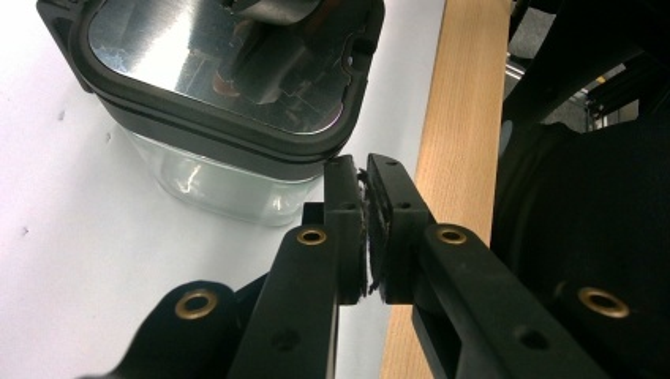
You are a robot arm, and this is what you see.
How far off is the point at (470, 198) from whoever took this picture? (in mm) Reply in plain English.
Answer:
The camera is 213 millimetres from the point at (470, 198).
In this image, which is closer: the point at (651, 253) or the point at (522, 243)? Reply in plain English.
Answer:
The point at (651, 253).
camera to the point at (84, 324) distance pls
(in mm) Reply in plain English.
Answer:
The camera is 135 millimetres from the point at (84, 324).
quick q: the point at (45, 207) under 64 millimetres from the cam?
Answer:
No
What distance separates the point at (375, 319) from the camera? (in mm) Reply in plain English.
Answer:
Depth: 166 millimetres.
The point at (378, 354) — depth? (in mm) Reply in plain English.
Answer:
161 millimetres.
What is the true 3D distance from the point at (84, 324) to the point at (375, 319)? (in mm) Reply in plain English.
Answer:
Around 124 millimetres.
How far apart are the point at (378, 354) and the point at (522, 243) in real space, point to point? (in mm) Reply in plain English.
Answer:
That's roughly 132 millimetres.
